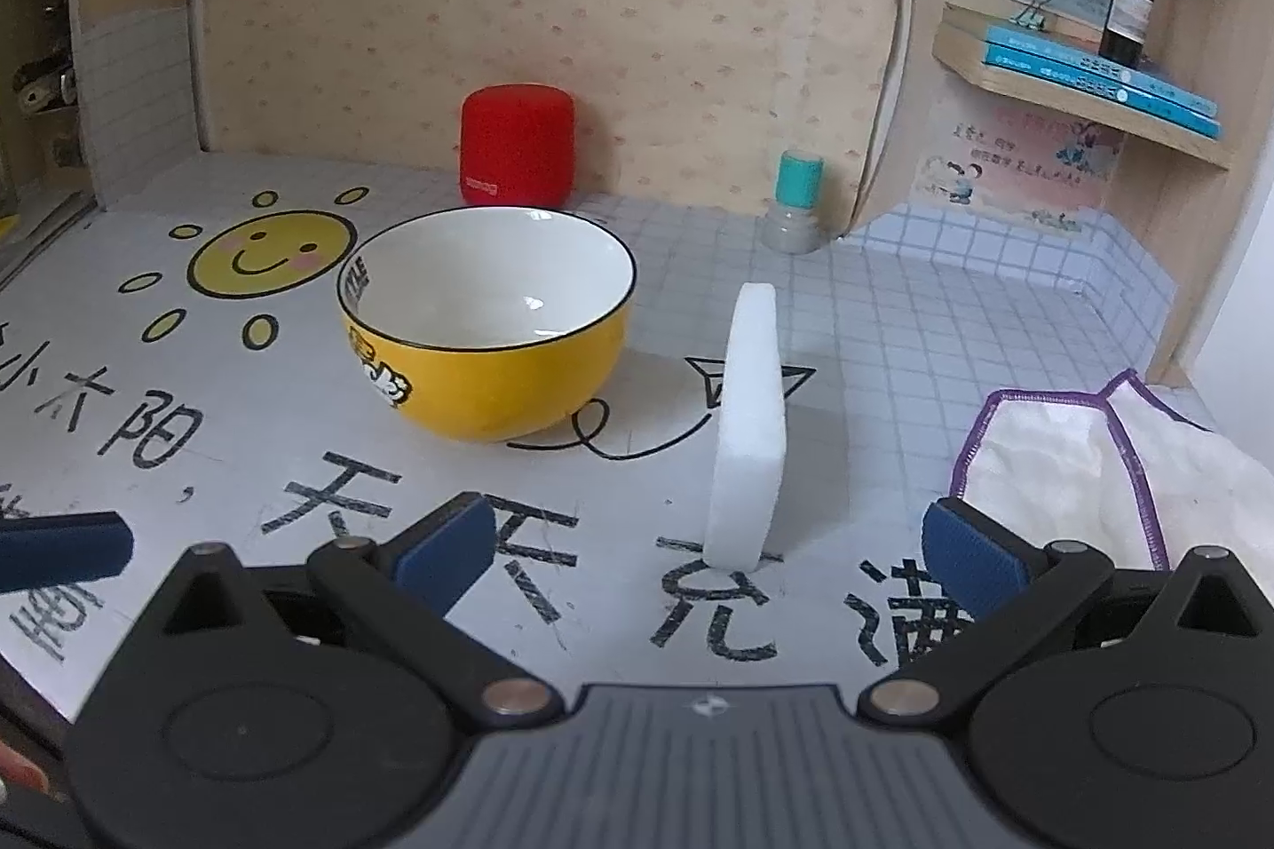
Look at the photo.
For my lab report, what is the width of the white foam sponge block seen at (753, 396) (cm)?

1.9 centimeters

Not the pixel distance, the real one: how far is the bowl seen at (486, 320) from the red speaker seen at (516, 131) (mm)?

162 millimeters

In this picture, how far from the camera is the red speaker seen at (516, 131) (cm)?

37.9 centimeters

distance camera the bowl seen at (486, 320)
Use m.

0.274 meters

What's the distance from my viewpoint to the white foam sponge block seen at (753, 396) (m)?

0.198 meters

